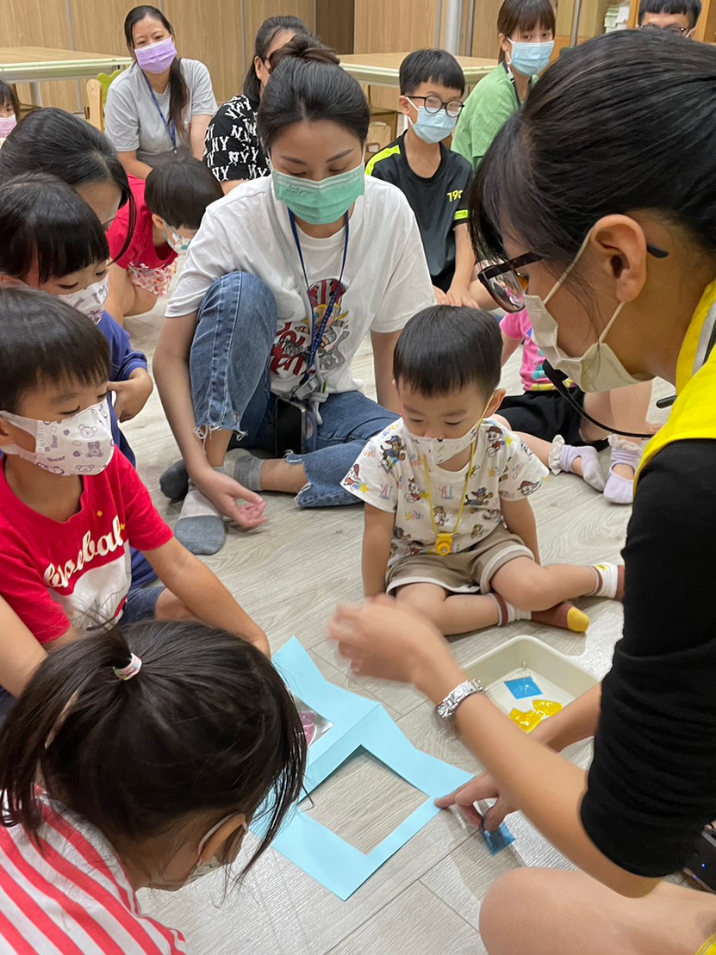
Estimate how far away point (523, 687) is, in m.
1.513
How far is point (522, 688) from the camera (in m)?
1.519
